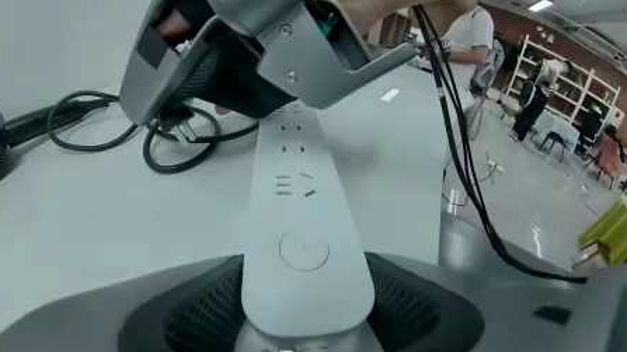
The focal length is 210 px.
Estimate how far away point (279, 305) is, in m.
0.07
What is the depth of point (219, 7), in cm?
7.6
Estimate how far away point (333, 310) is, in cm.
6.5
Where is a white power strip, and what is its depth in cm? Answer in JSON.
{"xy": [303, 218], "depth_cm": 9.8}
